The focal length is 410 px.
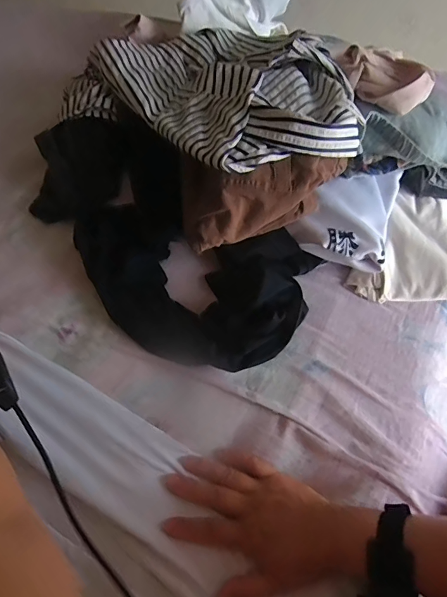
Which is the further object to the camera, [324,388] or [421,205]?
[421,205]

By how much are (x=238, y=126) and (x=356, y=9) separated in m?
1.519

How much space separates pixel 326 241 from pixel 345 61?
10.78 inches

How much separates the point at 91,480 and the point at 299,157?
1.355 feet

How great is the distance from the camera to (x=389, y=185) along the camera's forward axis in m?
0.554

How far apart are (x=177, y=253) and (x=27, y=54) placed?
2.234 feet

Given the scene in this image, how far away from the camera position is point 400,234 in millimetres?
560

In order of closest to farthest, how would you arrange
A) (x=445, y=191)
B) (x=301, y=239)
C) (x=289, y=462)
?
(x=289, y=462), (x=301, y=239), (x=445, y=191)

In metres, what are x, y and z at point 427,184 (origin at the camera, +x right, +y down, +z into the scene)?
(0.285, -0.160, 0.572)

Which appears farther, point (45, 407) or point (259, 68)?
point (259, 68)

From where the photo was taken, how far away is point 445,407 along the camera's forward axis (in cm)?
48.0

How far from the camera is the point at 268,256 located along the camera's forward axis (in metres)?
0.529

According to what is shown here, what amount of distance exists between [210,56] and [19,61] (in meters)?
0.482

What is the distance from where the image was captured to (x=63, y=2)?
73.47 inches

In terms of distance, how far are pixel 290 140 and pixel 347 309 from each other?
21.8cm

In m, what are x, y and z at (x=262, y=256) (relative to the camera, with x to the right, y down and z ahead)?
(0.051, -0.054, 0.531)

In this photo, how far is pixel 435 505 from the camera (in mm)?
424

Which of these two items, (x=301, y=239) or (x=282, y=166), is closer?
(x=282, y=166)

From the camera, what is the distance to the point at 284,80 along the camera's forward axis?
522mm

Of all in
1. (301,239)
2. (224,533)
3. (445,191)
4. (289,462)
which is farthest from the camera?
(445,191)

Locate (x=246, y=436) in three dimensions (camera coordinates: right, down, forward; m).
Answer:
(0.026, 0.154, 0.456)

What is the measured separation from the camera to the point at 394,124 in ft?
1.715

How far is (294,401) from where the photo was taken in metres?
0.464
